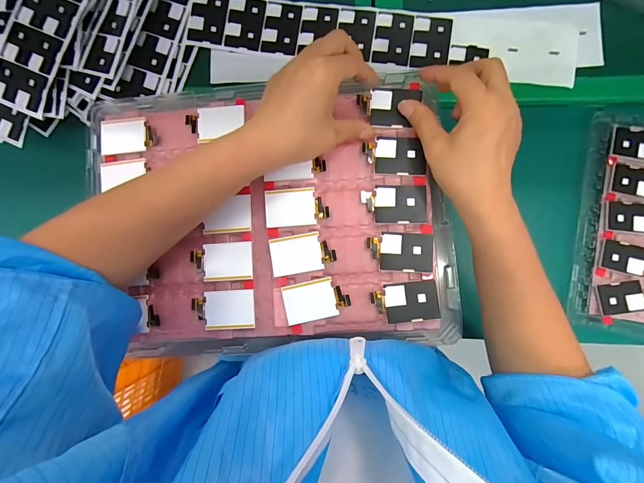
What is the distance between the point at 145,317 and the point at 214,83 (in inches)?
11.98

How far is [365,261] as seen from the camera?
29.1 centimetres

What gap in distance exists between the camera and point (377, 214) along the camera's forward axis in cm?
28.9

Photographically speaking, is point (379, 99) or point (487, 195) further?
point (379, 99)

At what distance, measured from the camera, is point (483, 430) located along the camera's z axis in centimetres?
20.9

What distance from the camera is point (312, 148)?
24.8 cm

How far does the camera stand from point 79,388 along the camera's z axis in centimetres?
17.3

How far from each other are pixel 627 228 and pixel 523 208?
0.11m

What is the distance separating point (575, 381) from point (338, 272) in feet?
0.68

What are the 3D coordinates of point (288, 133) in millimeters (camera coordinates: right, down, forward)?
(-25, -80, 233)

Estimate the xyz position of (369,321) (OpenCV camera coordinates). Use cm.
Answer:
(4.4, 7.2, 28.6)

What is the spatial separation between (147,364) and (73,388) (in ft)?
2.87

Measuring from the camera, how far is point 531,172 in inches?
15.35

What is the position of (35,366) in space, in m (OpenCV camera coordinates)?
(-0.145, 0.063, 0.159)

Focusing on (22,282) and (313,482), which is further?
(22,282)

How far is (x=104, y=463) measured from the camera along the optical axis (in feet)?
0.44

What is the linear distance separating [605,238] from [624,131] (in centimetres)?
12.6

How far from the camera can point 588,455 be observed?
18.8cm

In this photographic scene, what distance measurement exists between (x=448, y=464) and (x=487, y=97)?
0.780 feet

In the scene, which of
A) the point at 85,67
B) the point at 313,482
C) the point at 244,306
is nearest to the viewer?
the point at 313,482

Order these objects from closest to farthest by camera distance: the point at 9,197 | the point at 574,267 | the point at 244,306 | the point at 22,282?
1. the point at 22,282
2. the point at 244,306
3. the point at 574,267
4. the point at 9,197

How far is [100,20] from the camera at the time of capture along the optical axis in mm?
402

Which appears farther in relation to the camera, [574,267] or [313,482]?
[574,267]
